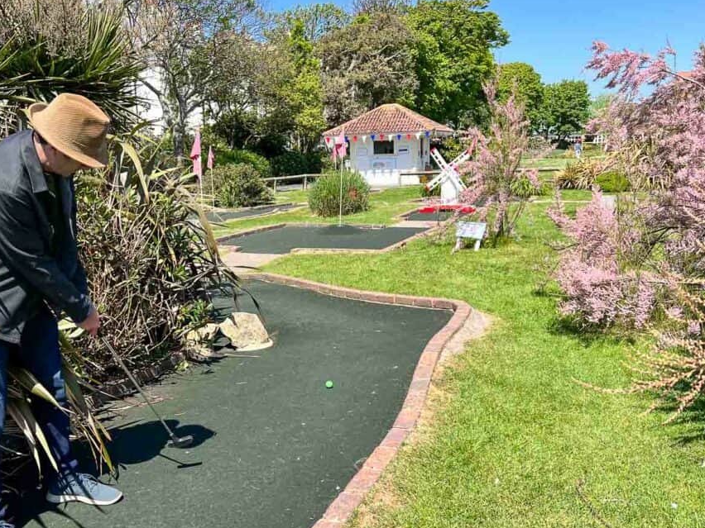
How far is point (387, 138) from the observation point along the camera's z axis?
33910 millimetres

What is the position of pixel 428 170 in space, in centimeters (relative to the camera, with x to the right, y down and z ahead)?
(393, -488, 3465)

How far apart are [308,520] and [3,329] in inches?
68.8

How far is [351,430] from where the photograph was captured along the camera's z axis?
14.5 ft

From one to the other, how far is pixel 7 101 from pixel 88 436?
2.40 m

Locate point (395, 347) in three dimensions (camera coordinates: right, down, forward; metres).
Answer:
(0.41, 0.80, 6.26)

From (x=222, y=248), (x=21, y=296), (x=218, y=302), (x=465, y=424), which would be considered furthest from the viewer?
(x=222, y=248)

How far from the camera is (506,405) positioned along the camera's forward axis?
4.80 meters

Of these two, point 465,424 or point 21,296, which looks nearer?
point 21,296

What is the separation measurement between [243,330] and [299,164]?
28.9 meters

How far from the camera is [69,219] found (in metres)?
3.14

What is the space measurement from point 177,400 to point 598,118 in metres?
5.05

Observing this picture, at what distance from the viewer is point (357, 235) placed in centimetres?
1422

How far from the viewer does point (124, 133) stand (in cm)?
528

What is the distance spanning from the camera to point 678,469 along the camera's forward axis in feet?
12.6

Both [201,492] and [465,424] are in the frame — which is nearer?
[201,492]

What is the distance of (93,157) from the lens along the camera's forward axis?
116 inches

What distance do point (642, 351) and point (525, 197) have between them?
6.73 m

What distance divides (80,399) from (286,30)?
36.8 m

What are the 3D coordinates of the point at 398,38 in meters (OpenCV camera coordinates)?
(2.69, -13.41, 39.58)

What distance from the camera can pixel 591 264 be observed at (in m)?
6.40

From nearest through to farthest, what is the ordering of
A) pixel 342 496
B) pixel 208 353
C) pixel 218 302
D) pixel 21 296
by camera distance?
pixel 21 296, pixel 342 496, pixel 208 353, pixel 218 302

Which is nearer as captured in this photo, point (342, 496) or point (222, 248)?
point (342, 496)
